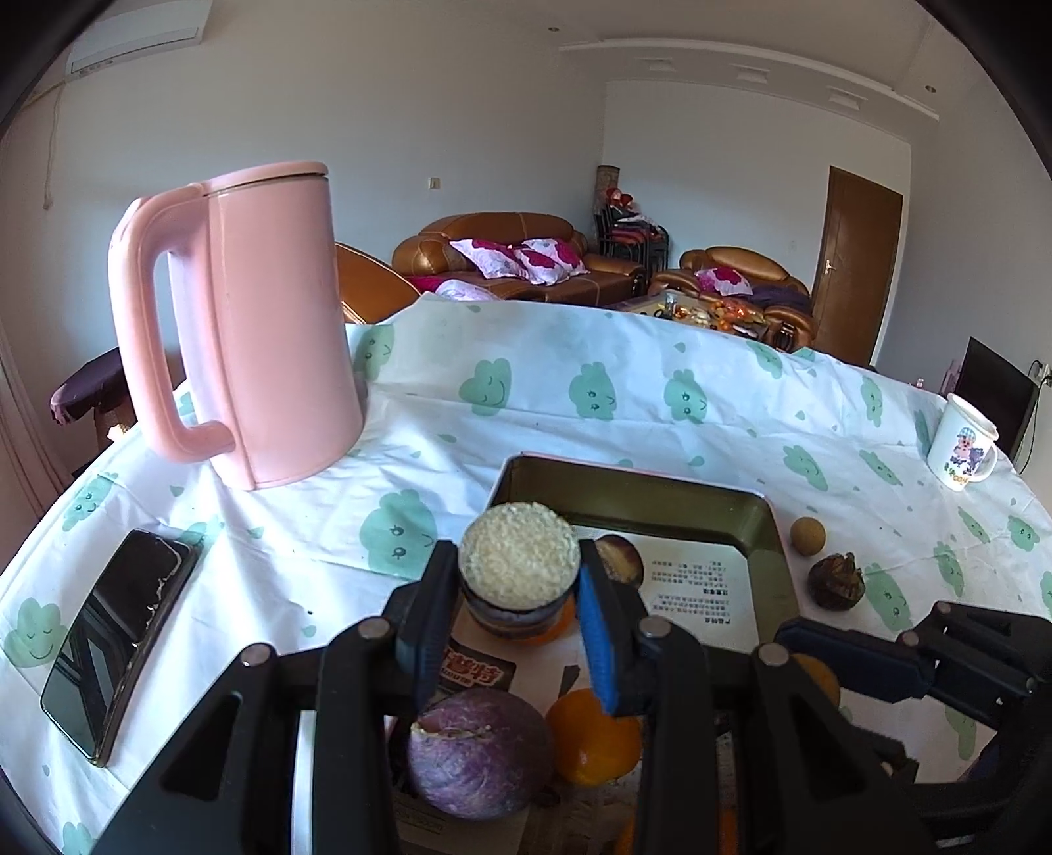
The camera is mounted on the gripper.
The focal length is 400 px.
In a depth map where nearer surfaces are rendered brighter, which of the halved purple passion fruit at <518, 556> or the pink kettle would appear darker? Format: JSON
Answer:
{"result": "the pink kettle"}
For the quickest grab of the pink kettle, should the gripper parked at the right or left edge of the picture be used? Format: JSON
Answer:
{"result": "left"}
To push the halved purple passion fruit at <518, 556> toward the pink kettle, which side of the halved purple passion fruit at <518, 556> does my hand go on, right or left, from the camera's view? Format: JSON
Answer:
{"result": "right"}
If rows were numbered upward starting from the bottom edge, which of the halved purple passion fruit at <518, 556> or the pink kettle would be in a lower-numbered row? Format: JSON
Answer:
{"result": "the halved purple passion fruit"}
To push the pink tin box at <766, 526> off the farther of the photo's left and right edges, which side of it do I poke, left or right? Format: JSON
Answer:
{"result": "right"}
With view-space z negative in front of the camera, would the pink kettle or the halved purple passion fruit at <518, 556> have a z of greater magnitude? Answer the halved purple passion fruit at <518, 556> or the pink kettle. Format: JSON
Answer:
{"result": "the pink kettle"}
